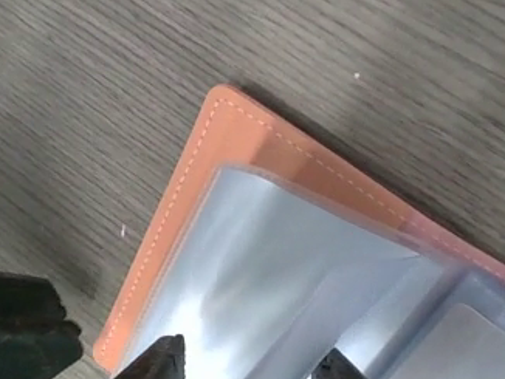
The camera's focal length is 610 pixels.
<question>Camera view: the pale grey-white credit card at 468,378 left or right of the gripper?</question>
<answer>Right.</answer>
